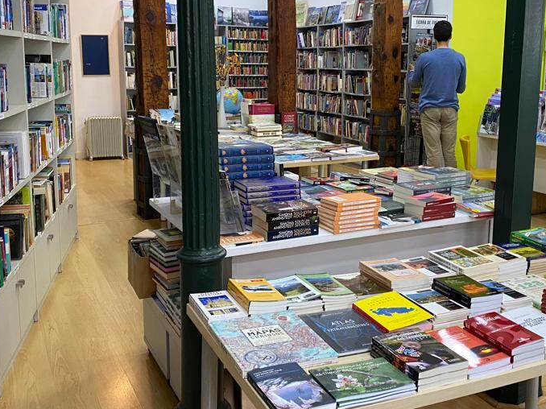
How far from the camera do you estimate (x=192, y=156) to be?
80.1 inches

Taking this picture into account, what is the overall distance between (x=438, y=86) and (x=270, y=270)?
13.3ft

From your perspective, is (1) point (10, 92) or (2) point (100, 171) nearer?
(1) point (10, 92)

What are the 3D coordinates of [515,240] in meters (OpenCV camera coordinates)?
(1.03, 0.15, 2.53)

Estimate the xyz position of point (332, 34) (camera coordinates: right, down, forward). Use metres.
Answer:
(0.93, -2.63, 9.21)

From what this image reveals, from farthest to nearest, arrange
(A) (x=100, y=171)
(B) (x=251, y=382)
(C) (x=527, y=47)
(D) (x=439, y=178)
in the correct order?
(A) (x=100, y=171) > (D) (x=439, y=178) > (C) (x=527, y=47) > (B) (x=251, y=382)

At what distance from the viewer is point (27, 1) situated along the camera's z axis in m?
3.81

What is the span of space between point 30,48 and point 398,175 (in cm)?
274

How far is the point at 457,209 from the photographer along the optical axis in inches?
112

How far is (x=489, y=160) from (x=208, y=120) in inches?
188

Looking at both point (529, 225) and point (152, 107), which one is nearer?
point (529, 225)

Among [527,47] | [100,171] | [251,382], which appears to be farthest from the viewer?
[100,171]

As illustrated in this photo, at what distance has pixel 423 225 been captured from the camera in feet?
8.65

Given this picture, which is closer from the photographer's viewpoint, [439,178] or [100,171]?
[439,178]

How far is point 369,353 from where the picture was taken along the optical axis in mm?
1712

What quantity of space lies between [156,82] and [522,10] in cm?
400

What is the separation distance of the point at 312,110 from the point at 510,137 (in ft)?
25.4

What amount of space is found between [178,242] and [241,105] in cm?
336

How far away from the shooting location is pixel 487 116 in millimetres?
5980

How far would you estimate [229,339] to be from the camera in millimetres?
1727

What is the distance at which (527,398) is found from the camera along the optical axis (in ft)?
8.81

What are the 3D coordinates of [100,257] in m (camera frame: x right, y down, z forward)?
(-1.35, 0.41, 4.92)

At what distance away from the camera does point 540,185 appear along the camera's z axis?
5545 mm
